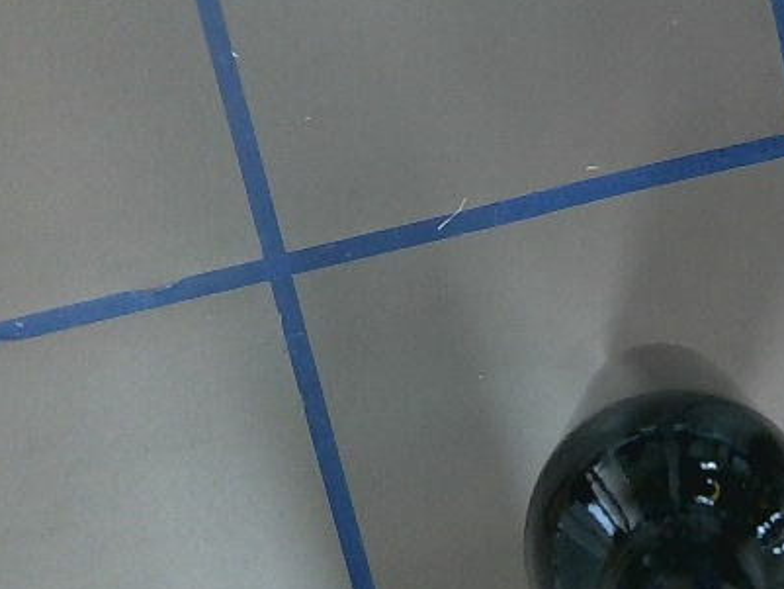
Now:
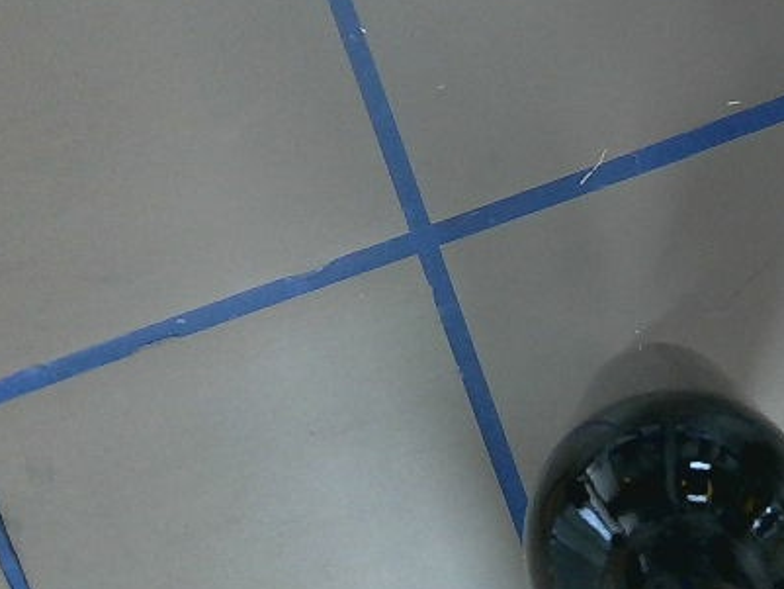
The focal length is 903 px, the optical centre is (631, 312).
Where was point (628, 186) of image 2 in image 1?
[484, 236]
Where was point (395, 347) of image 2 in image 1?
[239, 370]
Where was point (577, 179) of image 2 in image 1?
[436, 223]
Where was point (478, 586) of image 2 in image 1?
out of view
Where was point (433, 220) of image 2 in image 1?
[288, 249]
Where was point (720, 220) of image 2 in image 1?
[570, 277]
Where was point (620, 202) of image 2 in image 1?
[476, 251]
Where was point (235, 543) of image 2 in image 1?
[56, 552]
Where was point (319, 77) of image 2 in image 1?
[184, 95]
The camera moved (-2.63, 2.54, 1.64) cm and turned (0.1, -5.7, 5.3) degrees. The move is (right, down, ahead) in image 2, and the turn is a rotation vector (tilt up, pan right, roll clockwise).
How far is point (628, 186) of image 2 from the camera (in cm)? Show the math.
Match in image 1: (484, 236)
Lens distortion: small
Without the rotation = (484, 236) rotated by (-0.1, 5.7, -5.3) degrees = (569, 248)
Parallax in y = 248 − 186 = 62 px
Pixels from centre = 248 − 312 = -64 px
Depth = (focal length × move down − pixels from centre × move ahead) ÷ parallax = (903 × 2.54 − (-64) × 1.64) ÷ 62 = (2293.62 − (-104.96)) ÷ 62 = 2398.58 ÷ 62 = 38.7 cm
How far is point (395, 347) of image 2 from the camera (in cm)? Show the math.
Match in image 1: (239, 370)
Lens distortion: small
Without the rotation = (239, 370) rotated by (-0.1, 5.7, -5.3) degrees = (348, 400)
Parallax in y = 400 − 347 = 53 px
Pixels from centre = 400 − 312 = 88 px
Depth = (focal length × move down − pixels from centre × move ahead) ÷ parallax = (903 × 2.54 − 88 × 1.64) ÷ 53 = (2293.62 − 144.32) ÷ 53 = 2149.3 ÷ 53 = 40.6 cm
